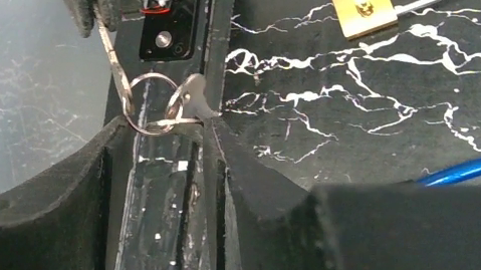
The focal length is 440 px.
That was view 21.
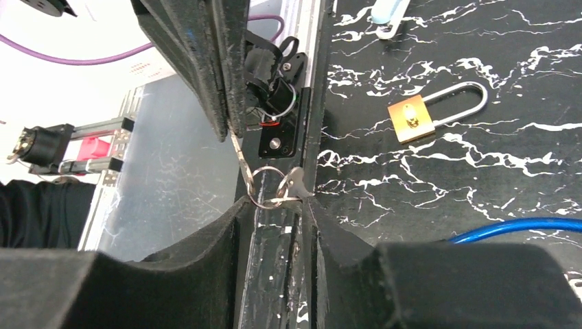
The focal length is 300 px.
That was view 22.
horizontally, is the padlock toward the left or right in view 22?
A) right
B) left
A

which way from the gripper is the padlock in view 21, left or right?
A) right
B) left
A

